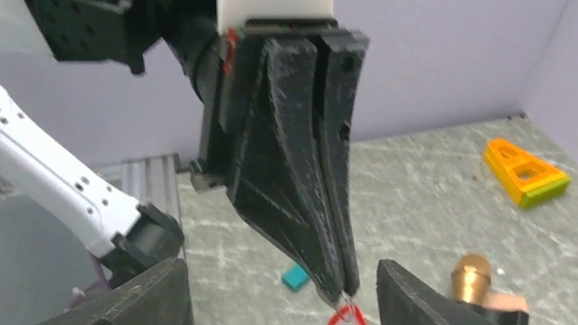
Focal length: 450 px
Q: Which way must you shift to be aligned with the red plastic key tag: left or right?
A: right
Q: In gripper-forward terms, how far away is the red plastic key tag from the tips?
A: around 2.9cm
